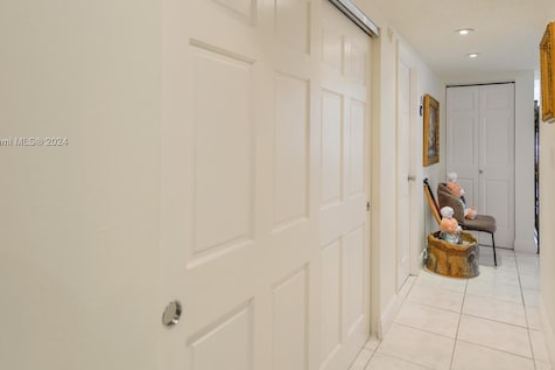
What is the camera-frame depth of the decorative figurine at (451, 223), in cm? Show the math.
Edge pixels: (451, 207), (449, 243)
True size across the line of sight ≈ 36.6 cm
Size in the image = √((451 − 449)² + (243 − 207)²) = 36 px
Focal length ≈ 350 px
Distance = focal length × true size / size in the image = 350 × 36.6 / 36 = 355.8 cm
